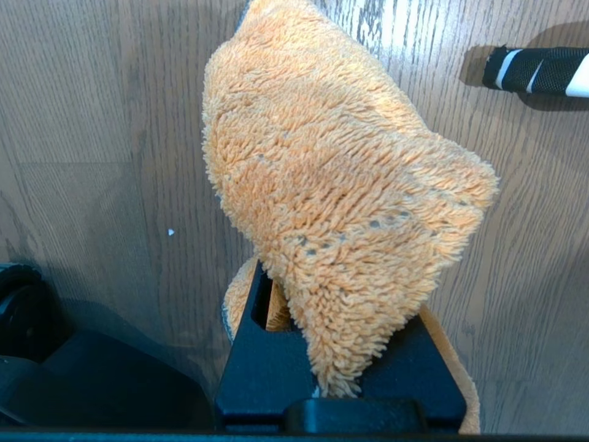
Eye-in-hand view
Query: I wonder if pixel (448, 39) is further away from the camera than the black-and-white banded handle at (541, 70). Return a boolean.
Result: true
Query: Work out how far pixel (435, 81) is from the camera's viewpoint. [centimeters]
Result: ~38.1 cm
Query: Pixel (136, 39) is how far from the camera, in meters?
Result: ~0.366 m
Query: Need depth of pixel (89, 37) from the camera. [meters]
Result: ~0.365 m
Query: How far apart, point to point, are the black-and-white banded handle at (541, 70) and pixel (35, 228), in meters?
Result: ~0.522 m
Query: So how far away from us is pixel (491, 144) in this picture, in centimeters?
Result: ~40.7 cm
